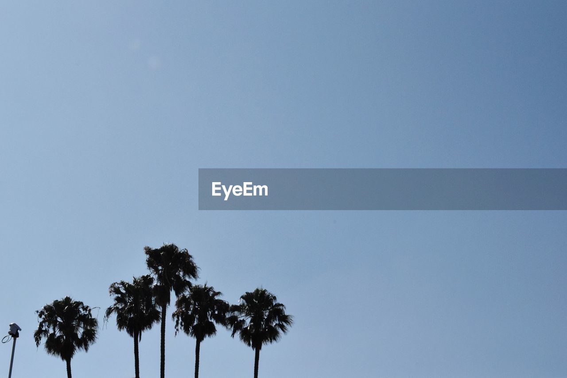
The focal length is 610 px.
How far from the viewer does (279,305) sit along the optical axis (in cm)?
4866

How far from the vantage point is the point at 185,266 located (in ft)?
161

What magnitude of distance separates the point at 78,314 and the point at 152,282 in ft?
22.4

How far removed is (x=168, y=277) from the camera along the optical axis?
4844 cm

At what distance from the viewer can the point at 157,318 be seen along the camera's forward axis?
48.5m

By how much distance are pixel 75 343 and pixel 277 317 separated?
16.3 metres

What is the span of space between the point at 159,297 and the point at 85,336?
7.19 meters

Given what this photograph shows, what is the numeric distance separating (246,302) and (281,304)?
108 inches

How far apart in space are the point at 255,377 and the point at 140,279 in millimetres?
11861

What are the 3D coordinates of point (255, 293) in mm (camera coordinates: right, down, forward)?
(-2241, 8329, 48719)

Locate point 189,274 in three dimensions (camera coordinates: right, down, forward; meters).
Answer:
(-7.55, 6.92, 49.25)

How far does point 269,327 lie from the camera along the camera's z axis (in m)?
47.6

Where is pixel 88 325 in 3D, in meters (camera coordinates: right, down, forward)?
(-15.80, 11.04, 49.50)

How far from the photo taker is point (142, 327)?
47688 millimetres

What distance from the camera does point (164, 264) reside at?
48656mm

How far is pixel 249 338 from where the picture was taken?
47.4 m

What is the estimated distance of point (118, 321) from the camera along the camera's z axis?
157 feet

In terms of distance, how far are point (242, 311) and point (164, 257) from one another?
753 centimetres
